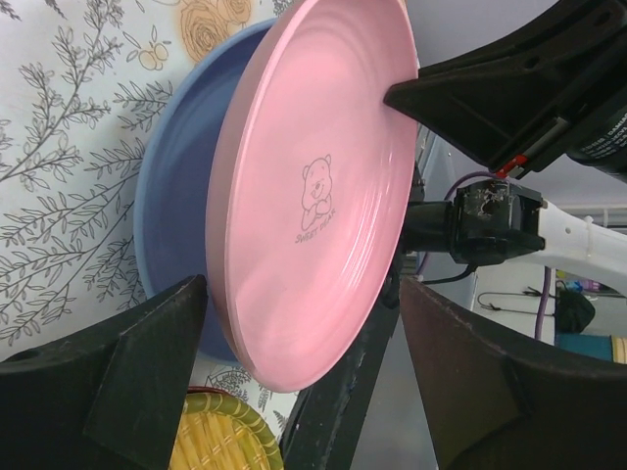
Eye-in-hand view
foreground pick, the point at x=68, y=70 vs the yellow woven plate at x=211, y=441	The point at x=68, y=70.
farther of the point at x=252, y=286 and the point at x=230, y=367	The point at x=230, y=367.
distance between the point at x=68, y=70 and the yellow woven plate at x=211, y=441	19.1 centimetres.
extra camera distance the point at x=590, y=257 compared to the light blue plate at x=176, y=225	20.9 centimetres.
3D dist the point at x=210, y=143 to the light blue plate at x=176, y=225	5.0 centimetres.
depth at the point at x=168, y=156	18.1 centimetres.
